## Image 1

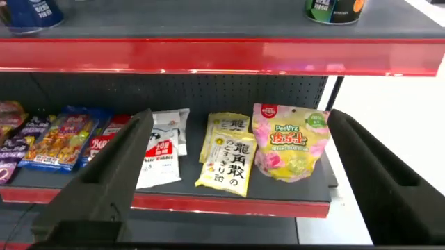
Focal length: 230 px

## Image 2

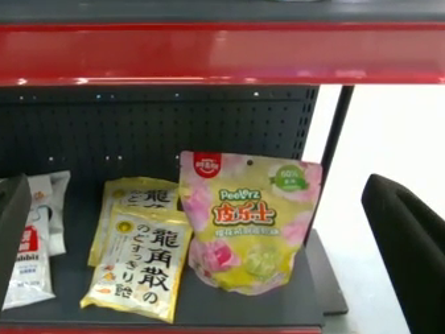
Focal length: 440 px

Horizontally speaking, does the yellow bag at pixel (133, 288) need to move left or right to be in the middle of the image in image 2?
right
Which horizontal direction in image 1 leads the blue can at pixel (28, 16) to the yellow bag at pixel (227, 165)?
right
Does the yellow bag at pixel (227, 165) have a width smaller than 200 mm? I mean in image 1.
yes
